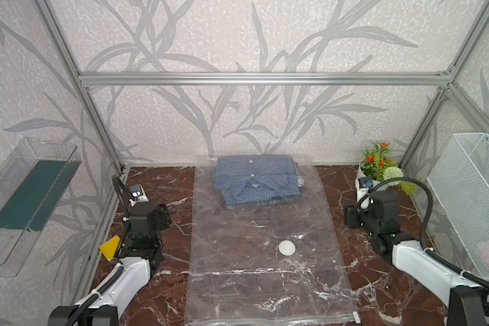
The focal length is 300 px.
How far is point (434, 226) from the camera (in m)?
1.09
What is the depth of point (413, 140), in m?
1.15
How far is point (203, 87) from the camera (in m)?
1.01
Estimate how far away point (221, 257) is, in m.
0.97
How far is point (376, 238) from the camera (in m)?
0.68
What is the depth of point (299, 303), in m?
0.87
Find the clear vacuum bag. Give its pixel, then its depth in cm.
(263, 253), 98.0 cm
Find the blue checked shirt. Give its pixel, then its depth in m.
(240, 179), 1.119 m
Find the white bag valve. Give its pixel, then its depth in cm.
(286, 247), 97.5 cm
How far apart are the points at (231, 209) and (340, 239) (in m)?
0.40
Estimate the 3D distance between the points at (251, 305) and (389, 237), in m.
0.43
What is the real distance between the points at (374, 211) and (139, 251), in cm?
55.0
